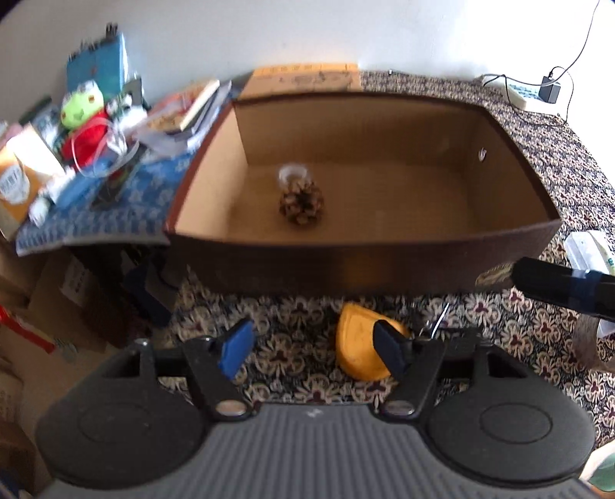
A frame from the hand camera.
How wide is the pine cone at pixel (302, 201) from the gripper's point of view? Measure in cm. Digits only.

4.4

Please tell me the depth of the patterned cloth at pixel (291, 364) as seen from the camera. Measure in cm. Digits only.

23.3

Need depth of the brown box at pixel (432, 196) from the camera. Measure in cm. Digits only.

32.7

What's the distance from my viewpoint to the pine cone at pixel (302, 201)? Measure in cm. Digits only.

29.5

